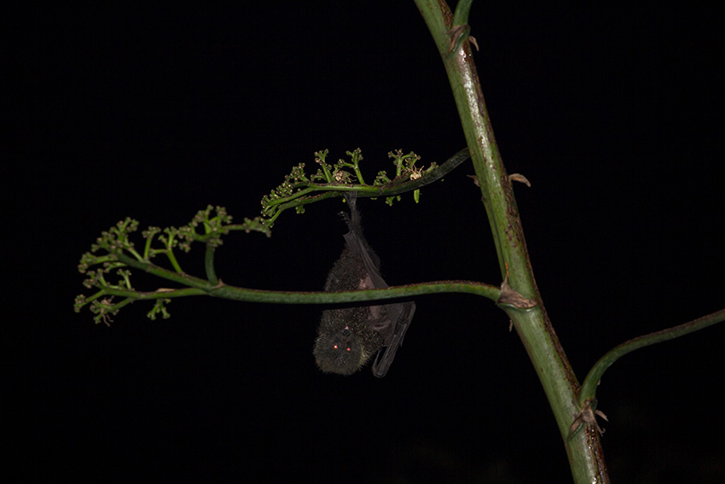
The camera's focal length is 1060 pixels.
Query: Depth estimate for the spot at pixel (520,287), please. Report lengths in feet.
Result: about 4.8 feet
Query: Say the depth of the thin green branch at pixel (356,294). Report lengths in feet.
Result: about 4.7 feet
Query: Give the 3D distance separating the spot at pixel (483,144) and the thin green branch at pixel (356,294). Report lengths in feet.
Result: about 0.9 feet
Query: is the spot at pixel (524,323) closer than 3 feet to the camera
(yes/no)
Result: no
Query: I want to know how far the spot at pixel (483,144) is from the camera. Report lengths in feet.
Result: about 4.8 feet
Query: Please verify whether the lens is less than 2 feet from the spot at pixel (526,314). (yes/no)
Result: no
